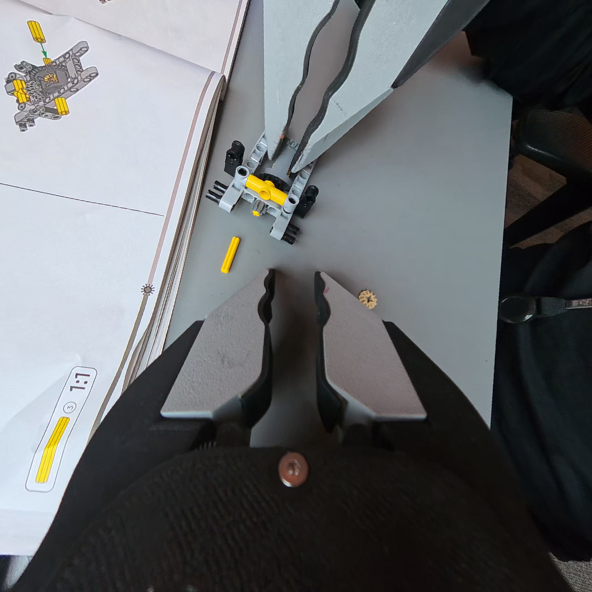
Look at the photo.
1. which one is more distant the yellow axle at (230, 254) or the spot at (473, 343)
spot at (473, 343)
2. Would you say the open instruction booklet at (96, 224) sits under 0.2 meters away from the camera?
Yes.
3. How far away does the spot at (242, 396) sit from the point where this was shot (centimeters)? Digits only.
6.7
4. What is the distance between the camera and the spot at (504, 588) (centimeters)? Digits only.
3.7
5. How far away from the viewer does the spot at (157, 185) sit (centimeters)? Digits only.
13.9
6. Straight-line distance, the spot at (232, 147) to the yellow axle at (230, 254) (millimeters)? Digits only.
58
